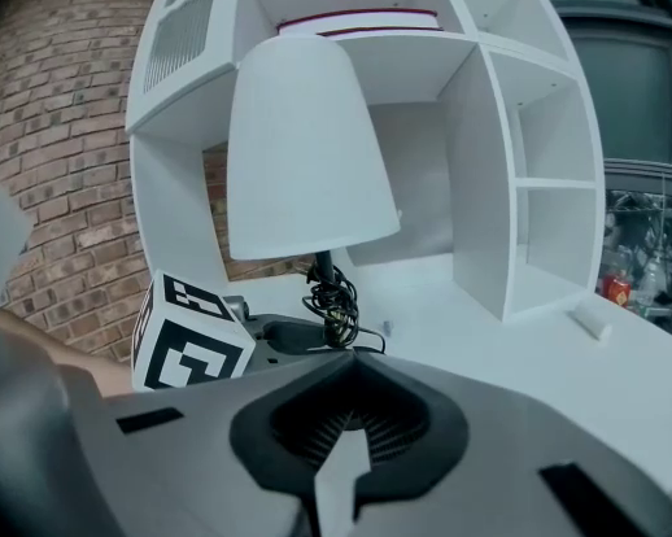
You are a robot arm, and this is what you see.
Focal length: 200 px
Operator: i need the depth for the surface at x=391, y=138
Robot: 26.2 in
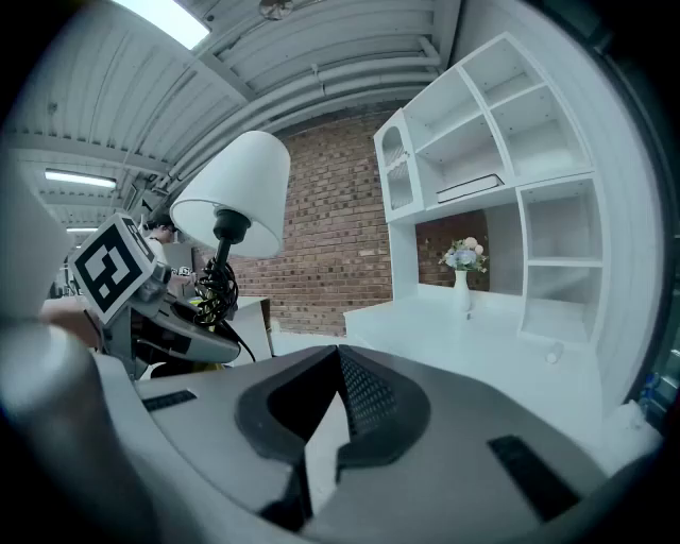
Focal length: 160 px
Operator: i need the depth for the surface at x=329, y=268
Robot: 52.6 in
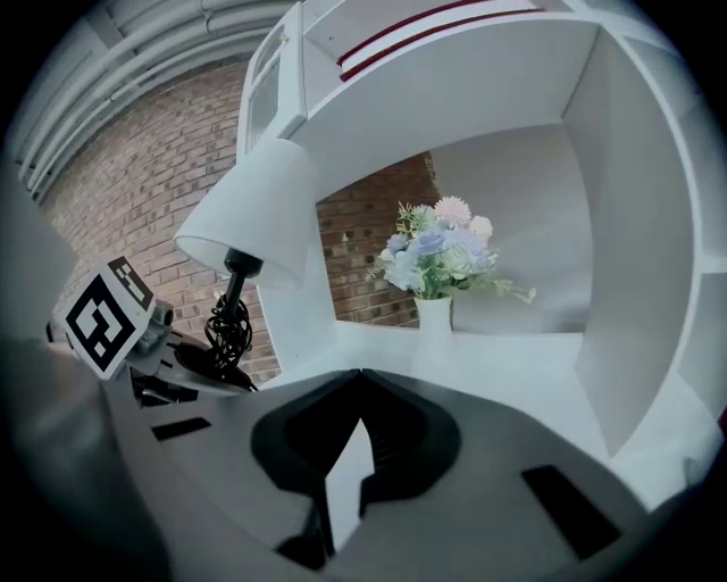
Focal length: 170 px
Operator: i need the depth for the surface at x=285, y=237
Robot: 5.8 in
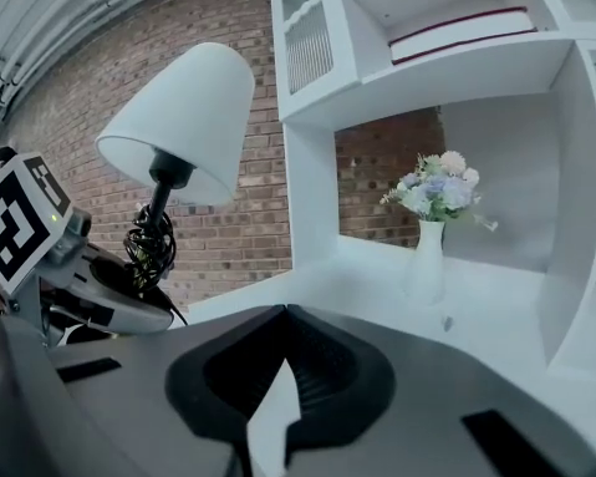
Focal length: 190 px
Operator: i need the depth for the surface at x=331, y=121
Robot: 21.4 in
